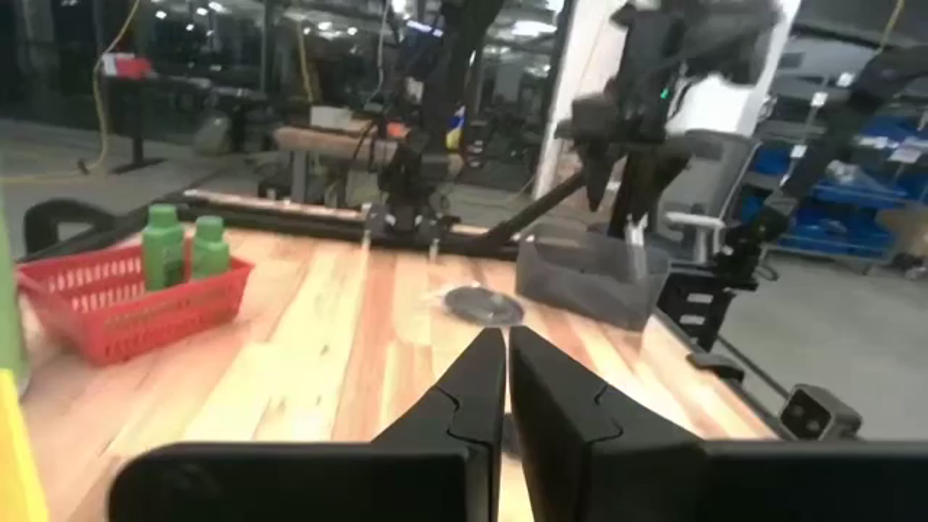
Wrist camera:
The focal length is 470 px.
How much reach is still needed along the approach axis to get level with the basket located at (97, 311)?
~0.218 m
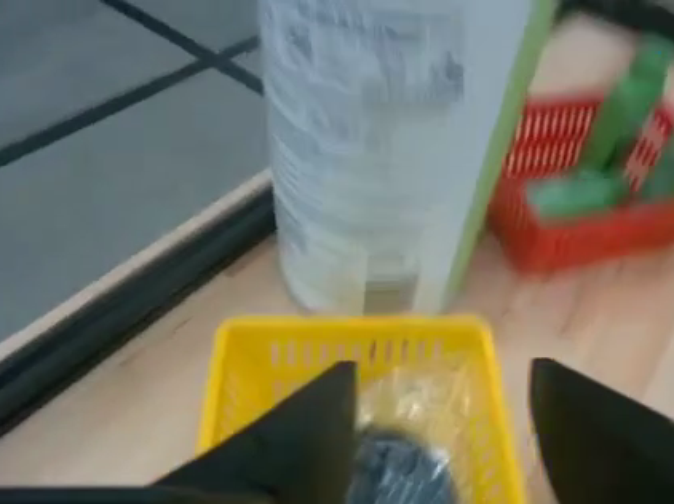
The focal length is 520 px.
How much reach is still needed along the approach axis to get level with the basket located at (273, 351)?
~0.105 m
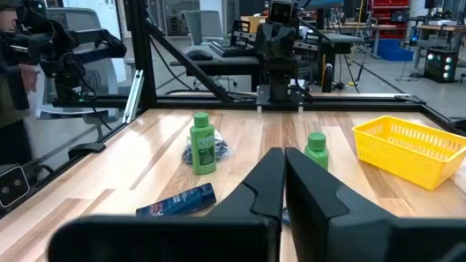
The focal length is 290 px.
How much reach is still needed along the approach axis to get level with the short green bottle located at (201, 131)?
~0.308 m
